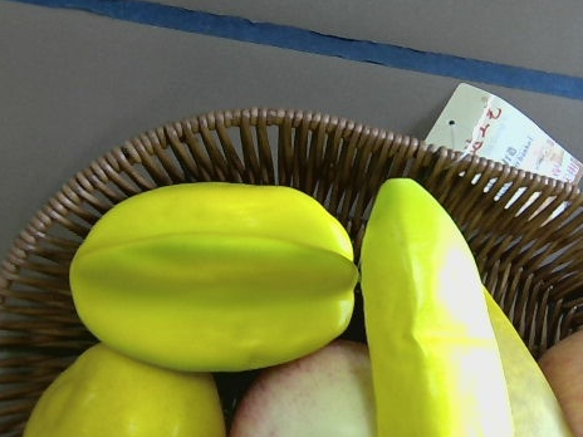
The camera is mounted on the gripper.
- Give the 3D distance separating pixel (440, 29) and pixel (403, 271).
- 14.9 centimeters
- Give the 3D distance separating pixel (419, 412) and pixel (20, 436).
- 16.4 centimeters
- Give the 3D distance separating pixel (156, 131) and pixel (251, 119).
- 3.6 centimeters
- camera to pixel (251, 119) distance pls
- 21.8 centimeters
- Relative to the camera, is pixel (440, 29) nearer than pixel (156, 131)?
- No
- Looking at this photo, what's the depth of pixel (403, 271)?
- 16.3 centimeters
- Could you figure out which of pixel (419, 412) and pixel (20, 436) is farther away?
- Pixel (20, 436)
